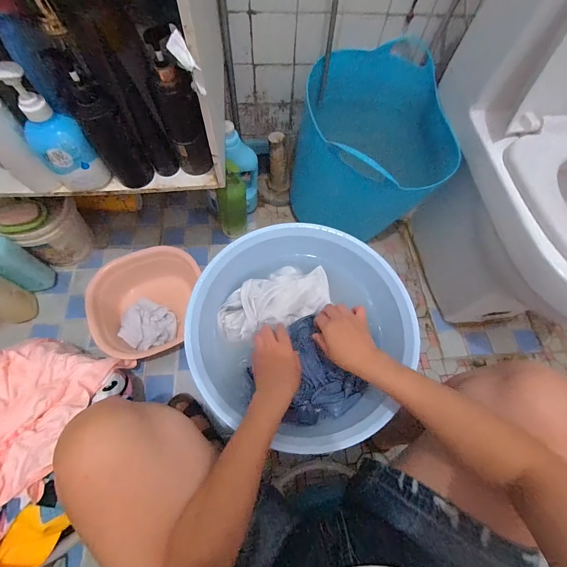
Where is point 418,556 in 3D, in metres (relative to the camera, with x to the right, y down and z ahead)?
(0.168, 0.340, 0.351)

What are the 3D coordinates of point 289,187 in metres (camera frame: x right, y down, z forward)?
(0.021, -0.331, 0.972)

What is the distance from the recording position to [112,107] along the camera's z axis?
454 mm

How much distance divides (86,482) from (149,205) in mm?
798

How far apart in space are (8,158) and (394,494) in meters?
0.802

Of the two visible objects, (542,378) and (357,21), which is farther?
(357,21)

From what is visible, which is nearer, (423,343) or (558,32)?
(558,32)

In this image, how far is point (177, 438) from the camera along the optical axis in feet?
1.129

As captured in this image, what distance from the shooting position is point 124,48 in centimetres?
39.8

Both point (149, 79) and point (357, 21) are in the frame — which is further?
point (357, 21)

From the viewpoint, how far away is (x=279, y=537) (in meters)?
0.369

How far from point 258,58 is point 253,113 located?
0.157 meters

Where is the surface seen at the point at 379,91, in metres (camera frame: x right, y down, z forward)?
(0.277, -0.550, 0.810)

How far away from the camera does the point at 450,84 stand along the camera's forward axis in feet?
2.151

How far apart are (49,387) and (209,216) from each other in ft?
2.048

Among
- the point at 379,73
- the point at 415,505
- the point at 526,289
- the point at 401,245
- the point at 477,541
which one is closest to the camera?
the point at 477,541

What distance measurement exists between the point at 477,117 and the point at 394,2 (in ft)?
1.182

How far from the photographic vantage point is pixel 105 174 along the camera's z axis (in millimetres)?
526

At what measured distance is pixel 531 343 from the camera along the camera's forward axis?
0.831 meters

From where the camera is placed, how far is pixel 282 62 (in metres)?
0.772

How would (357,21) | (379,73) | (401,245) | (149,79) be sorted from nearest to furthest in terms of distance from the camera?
(149,79) → (357,21) → (379,73) → (401,245)

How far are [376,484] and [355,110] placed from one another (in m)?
0.913

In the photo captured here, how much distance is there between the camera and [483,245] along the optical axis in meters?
0.623
